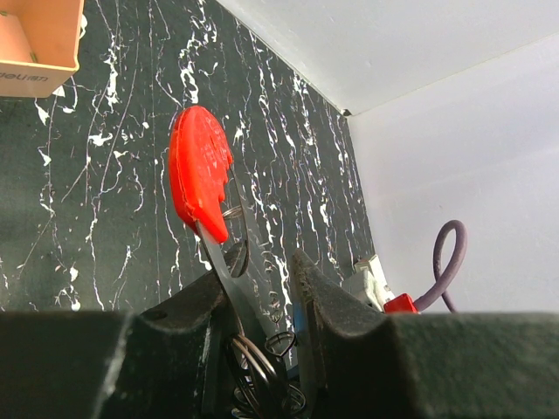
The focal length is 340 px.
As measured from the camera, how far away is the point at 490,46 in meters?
0.712

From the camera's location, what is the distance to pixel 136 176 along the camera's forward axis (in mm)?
297

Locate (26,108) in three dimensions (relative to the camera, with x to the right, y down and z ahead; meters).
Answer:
(-0.172, -0.072, 0.236)

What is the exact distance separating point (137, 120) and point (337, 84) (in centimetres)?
57.7

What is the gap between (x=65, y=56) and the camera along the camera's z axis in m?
0.232

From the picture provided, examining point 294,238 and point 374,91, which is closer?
point 294,238

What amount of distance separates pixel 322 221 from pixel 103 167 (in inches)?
15.32

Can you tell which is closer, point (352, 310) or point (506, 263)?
point (352, 310)

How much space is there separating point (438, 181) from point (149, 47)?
65.6 centimetres

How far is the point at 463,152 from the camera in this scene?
747mm

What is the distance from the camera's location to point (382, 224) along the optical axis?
821 millimetres

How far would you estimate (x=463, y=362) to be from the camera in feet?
0.102

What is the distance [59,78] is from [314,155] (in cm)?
46.3

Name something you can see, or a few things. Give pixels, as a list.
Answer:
- keyring (201, 170)

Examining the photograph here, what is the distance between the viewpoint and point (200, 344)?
62 mm

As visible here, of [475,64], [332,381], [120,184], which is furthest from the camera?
[475,64]

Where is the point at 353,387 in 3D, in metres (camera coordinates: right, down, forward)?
(0.012, 0.027, 0.052)

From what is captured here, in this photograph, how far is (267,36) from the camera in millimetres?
597
